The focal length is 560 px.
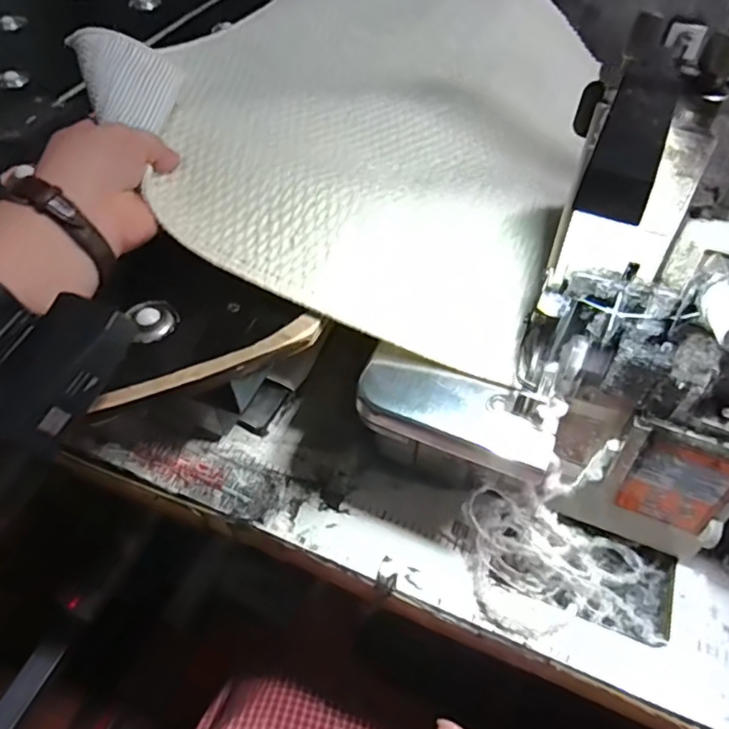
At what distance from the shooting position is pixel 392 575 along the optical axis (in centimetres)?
35.6

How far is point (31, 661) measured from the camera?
773mm

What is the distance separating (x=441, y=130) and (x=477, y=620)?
368 mm

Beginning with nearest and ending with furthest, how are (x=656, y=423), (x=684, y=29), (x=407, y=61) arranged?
(x=656, y=423)
(x=407, y=61)
(x=684, y=29)

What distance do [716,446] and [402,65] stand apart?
0.423 metres

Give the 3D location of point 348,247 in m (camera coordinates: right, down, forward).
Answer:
(-0.010, -0.073, 0.350)

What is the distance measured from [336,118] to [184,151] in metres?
0.126

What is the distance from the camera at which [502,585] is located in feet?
1.148

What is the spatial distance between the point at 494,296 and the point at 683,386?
11.7cm

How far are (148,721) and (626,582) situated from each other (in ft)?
2.923

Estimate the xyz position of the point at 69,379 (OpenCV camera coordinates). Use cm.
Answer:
(-12.6, 0.6, 24.3)

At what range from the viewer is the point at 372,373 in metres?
0.328

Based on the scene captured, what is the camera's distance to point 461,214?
14.71 inches

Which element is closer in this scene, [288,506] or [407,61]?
[288,506]

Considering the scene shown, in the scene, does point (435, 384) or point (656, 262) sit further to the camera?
point (435, 384)

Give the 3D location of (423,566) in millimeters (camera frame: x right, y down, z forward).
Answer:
(38, 128, 360)

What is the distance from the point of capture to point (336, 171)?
15.28 inches

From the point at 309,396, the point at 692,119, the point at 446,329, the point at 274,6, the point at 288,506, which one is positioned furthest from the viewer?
the point at 274,6

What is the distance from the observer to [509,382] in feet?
1.049

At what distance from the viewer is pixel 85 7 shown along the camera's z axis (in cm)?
66.0

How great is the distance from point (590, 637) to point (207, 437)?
0.284 metres

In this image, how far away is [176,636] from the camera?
3.159ft

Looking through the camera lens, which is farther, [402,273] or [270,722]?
[270,722]
